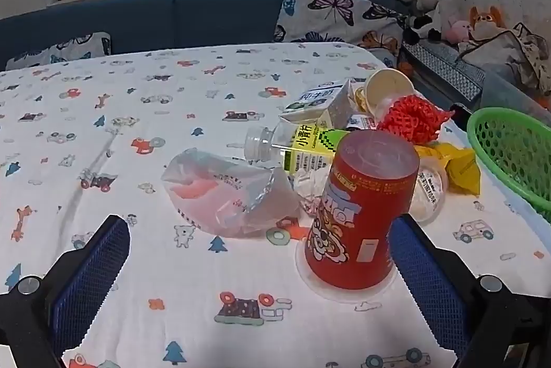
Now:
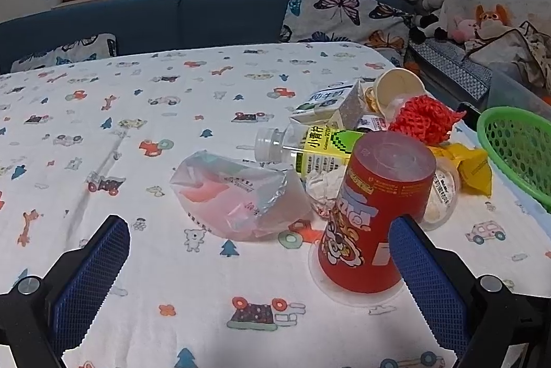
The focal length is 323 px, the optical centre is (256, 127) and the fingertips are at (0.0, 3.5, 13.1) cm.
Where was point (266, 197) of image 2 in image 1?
[254, 194]
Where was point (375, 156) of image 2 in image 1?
[359, 154]
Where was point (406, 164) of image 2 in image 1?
[391, 163]
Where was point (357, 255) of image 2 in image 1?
[341, 251]
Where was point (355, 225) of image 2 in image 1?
[339, 221]
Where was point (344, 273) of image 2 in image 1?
[330, 270]
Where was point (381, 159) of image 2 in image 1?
[366, 157]
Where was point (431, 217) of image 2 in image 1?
[418, 216]
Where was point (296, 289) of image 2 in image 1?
[283, 285]
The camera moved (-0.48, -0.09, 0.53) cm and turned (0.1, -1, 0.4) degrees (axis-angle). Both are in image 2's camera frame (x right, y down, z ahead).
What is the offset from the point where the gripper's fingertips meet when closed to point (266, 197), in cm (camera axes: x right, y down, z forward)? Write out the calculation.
Same point in image 1: (254, 194)
Lens distortion: small
With the camera's turn undone = (254, 194) rotated by (-0.1, 1, -0.4) degrees = (260, 195)
Parallax in x = 260 - 266 = -6 px, too small to triangulate
Depth by eye ~ 26.2 cm
Right of the camera = (x - centre x) * depth / focal length = (266 - 256) * 26.2 / 323 = 0.8 cm
Down from the camera = (y - centre y) * depth / focal length = (197 - 127) * 26.2 / 323 = 5.7 cm
Offset = (right, down, depth) - fingertips = (0.8, 5.7, 26.2) - (0.0, 3.5, 13.1) = (0.8, 2.2, 13.1) cm
Would closing now pinch that exact spot? no
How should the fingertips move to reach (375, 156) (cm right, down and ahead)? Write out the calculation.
Same point in image 1: (359, 154)
Lens distortion: too large to triangulate
Depth by eye ~ 18.7 cm
Right of the camera ~ 7.3 cm
Down from the camera ~ 1.8 cm
Offset = (right, down, depth) - fingertips = (7.3, 1.8, 18.7) - (0.0, 3.5, 13.1) = (7.3, -1.7, 5.6) cm
Would closing now pinch that exact spot? no
